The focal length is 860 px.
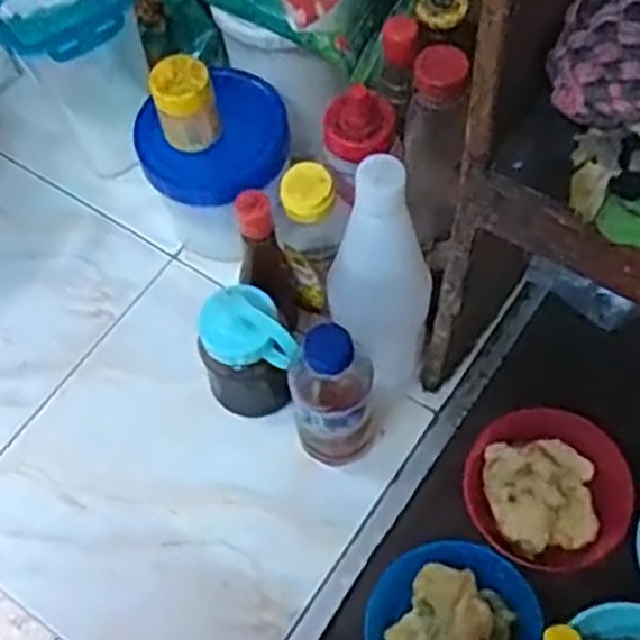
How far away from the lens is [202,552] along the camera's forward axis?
0.65m

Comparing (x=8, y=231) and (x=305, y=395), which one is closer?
(x=305, y=395)

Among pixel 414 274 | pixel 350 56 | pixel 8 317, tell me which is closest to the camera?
pixel 414 274

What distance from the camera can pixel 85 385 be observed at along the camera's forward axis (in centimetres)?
72.5

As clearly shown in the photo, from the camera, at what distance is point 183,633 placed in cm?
62.1

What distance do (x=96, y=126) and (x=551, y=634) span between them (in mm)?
593

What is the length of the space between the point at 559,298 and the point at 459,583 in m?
0.25

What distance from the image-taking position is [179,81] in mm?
636

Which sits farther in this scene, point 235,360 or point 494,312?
point 494,312

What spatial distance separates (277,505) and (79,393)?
0.20m

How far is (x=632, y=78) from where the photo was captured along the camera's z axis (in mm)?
369

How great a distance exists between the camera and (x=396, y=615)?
0.58 m

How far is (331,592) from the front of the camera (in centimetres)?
62.8

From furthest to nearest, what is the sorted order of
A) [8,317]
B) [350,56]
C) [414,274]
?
[8,317]
[350,56]
[414,274]

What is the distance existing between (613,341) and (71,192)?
1.663 ft

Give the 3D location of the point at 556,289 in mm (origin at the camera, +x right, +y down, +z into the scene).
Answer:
(196, -26, 708)

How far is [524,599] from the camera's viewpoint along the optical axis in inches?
23.11

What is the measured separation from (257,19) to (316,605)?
44.7 centimetres

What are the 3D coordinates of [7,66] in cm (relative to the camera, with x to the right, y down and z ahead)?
(-32.2, -26.1, 88.9)

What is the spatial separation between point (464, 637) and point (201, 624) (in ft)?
0.62

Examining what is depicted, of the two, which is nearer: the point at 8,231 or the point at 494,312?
the point at 494,312

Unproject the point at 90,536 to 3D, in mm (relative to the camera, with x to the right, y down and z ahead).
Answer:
(-176, 165, 656)

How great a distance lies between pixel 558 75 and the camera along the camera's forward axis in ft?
1.23
